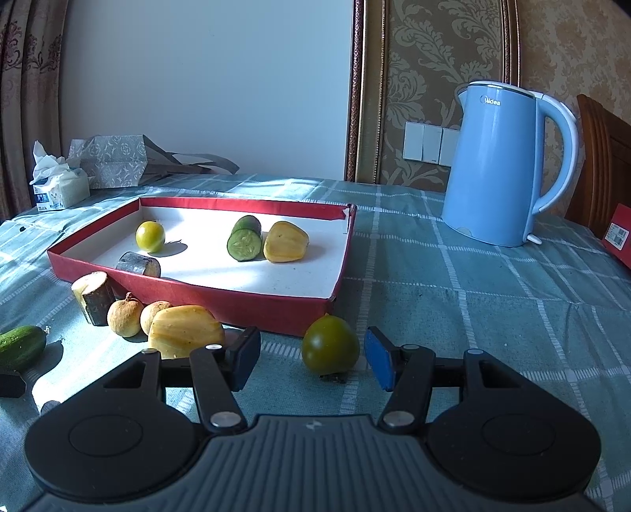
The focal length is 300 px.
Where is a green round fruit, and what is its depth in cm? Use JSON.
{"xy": [329, 344], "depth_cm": 16.1}
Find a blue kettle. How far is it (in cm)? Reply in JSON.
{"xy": [493, 199], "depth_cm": 34.6}
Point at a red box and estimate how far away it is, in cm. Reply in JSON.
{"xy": [277, 297], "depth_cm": 18.3}
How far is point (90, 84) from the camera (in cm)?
74.4
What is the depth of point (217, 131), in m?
0.76
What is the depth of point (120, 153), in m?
0.53
